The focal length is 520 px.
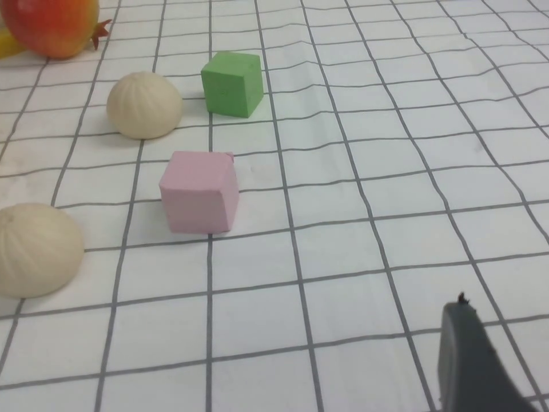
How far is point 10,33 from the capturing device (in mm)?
486

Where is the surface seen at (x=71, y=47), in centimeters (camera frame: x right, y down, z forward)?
(-17.5, -13.8, 47.0)

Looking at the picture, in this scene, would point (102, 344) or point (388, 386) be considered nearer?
point (388, 386)

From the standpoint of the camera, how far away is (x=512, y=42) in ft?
1.50

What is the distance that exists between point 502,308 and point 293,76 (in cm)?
26.5

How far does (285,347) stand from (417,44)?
33.2 centimetres

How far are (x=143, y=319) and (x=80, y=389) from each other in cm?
4.2

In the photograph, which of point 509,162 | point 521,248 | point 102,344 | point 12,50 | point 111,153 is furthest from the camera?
point 12,50

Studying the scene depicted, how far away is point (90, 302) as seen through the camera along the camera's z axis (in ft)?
0.91

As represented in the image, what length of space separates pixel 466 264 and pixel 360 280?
0.06m

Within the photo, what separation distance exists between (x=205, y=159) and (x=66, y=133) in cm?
14.9

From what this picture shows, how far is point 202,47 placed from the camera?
1.593 ft

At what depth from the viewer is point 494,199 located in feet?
1.02

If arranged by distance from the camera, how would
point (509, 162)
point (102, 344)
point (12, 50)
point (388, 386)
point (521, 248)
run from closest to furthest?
1. point (388, 386)
2. point (102, 344)
3. point (521, 248)
4. point (509, 162)
5. point (12, 50)

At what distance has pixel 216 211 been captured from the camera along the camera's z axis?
0.972 ft

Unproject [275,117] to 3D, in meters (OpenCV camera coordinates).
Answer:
(0.001, -0.068, 0.397)

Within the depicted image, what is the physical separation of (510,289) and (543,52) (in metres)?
0.27

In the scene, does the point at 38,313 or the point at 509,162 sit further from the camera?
the point at 509,162

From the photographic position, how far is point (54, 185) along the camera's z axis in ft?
1.16

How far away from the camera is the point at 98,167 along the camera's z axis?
1.192 ft

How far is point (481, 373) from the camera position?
0.08 metres

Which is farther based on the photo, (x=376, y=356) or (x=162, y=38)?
(x=162, y=38)

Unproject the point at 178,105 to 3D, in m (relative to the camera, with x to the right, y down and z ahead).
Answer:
(-0.069, -0.073, 0.384)
